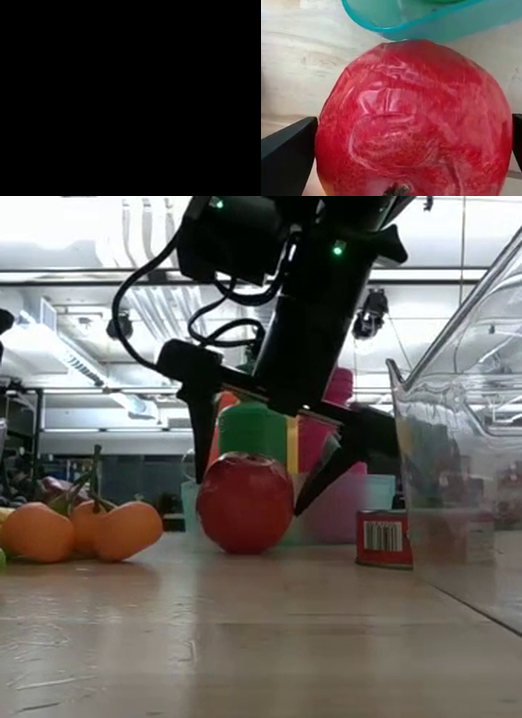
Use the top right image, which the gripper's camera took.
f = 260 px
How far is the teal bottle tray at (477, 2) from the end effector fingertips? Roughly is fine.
0.05 m
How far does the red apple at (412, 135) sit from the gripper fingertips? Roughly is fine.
0.04 m
